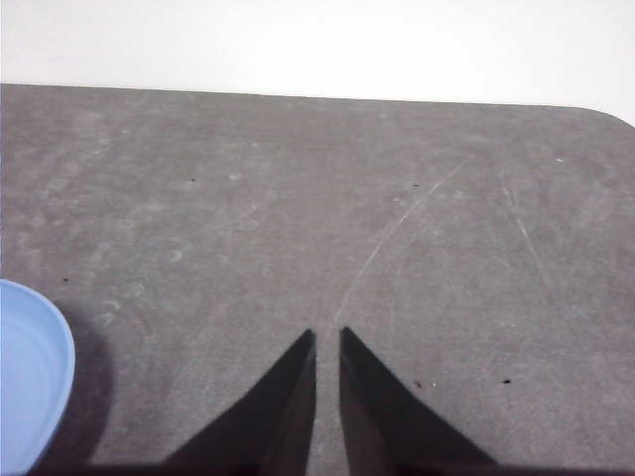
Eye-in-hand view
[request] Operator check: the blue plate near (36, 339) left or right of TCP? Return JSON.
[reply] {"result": "left"}
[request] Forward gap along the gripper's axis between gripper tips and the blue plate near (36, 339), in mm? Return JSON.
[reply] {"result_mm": 108}
